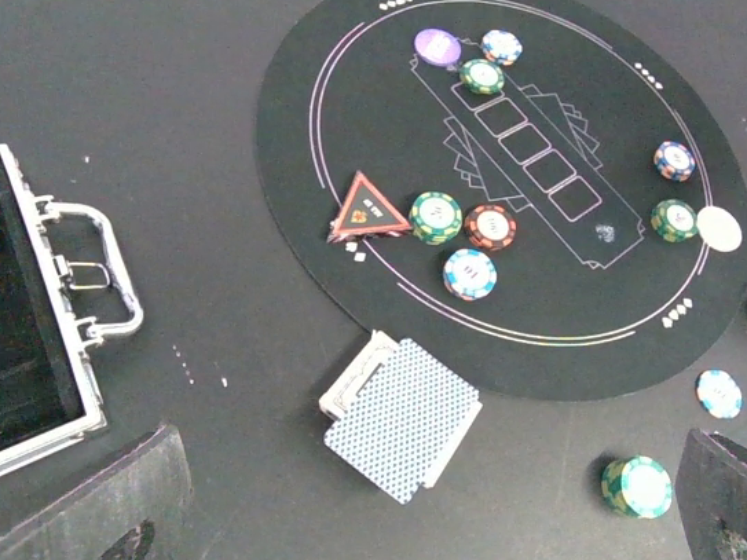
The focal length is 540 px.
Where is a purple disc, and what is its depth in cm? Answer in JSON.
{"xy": [438, 47], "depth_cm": 53.4}
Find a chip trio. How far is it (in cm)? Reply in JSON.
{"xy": [493, 226], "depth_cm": 44.8}
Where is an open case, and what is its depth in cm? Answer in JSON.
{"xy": [43, 317], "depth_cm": 31.8}
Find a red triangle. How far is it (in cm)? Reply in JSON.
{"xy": [369, 209], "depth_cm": 42.7}
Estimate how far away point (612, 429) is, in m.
0.409
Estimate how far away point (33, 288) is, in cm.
32.4
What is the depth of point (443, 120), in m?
0.498
